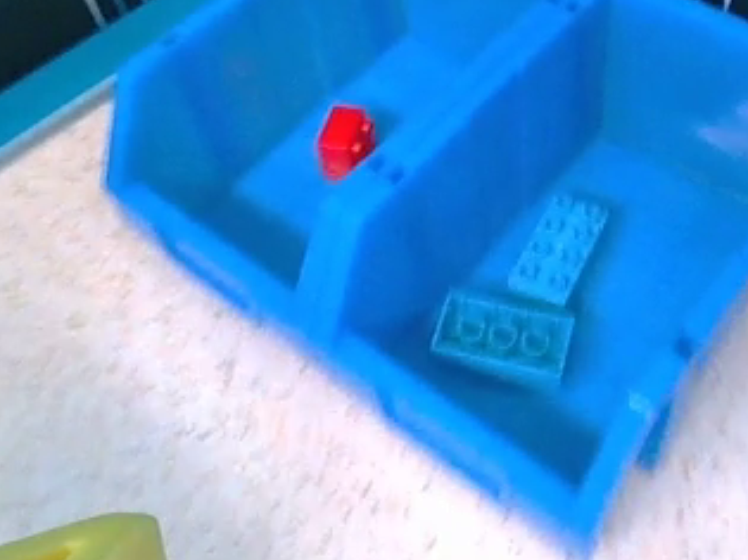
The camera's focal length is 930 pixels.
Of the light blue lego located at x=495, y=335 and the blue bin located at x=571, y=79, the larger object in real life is the blue bin.
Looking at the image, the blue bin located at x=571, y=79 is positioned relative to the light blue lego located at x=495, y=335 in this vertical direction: up.
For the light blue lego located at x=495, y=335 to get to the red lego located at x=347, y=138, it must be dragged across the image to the left.
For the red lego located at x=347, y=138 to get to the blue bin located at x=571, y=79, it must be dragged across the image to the right.
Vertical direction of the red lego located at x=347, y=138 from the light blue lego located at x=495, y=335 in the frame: up
